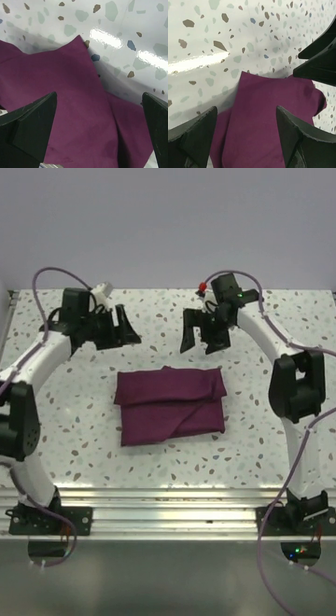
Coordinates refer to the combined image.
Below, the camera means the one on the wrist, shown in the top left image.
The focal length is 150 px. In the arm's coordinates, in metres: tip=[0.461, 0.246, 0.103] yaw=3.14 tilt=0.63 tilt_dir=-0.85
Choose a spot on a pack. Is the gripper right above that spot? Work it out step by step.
Pack: pixel (62, 97)
Going straight down, the gripper lands at: (126, 67)
Gap right in the picture ≈ -0.068 m
Gap up in the picture ≈ -0.035 m
Picture right, in the arm's axes = (cos(yaw), sin(yaw)) = (cos(3.14), sin(3.14)) = (-1.000, 0.002)
Picture up, in the arm's axes = (-sin(yaw), cos(yaw)) = (-0.002, -1.000)
Move = gap right × picture right + gap up × picture up = -0.068 × (-1.000, 0.002) + (-0.035) × (-0.002, -1.000) = (0.068, 0.035) m
Goal = tip + move = (0.461, 0.246) + (0.068, 0.035) = (0.529, 0.281) m
Distance to move = √(0.068² + 0.035²) = 0.076 m
Lined up (within 0.02 m)? 0.076 ≥ 0.02, so no
